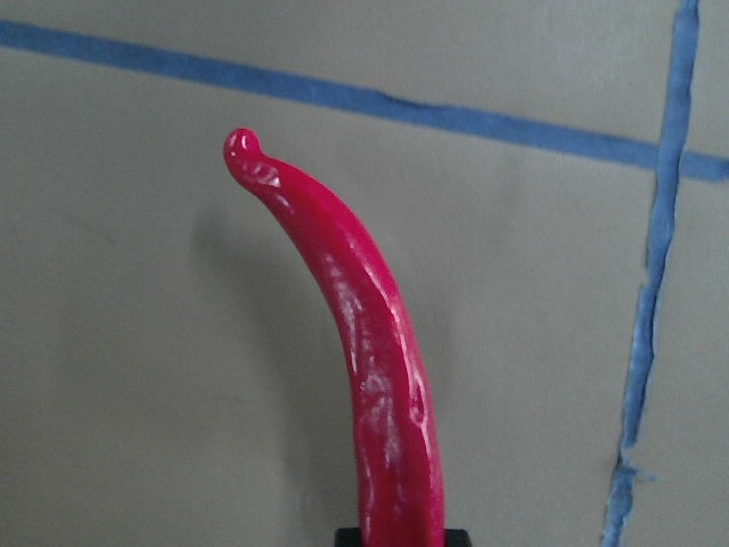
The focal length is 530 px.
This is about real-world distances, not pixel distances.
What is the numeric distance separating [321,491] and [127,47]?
0.585 feet

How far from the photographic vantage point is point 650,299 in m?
0.194

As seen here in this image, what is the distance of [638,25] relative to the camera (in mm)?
201

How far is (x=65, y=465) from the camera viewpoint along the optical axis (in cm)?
18.7

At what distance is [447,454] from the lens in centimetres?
18.8

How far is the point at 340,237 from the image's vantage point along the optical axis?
0.535 feet

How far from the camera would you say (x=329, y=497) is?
0.188 m

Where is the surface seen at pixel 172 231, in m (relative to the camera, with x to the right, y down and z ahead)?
(-0.070, -0.016, 0.193)

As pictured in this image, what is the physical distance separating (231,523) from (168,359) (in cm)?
6.2

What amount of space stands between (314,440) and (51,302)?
107 mm

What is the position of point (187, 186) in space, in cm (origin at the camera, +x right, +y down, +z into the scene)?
(-6.5, -3.3, 19.5)

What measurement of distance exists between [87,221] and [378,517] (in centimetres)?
14.4

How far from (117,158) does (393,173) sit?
0.102 meters

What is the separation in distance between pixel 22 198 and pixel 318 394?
0.425 feet

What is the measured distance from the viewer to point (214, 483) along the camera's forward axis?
0.617 ft

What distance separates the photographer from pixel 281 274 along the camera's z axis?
193mm

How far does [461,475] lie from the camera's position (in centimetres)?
18.8

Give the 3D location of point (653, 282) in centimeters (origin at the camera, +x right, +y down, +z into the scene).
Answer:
(10.6, 0.2, 19.4)
